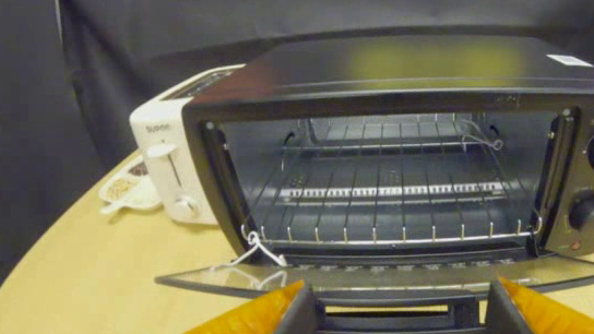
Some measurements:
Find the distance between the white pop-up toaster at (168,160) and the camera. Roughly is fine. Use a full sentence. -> The camera's distance to the white pop-up toaster at (168,160) comes out to 36 centimetres.
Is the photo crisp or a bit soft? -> The photo looks a bit soft, with fine details blurred.
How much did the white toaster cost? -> Can't tell from the photo.
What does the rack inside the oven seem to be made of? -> It seems to be made of metal wire.
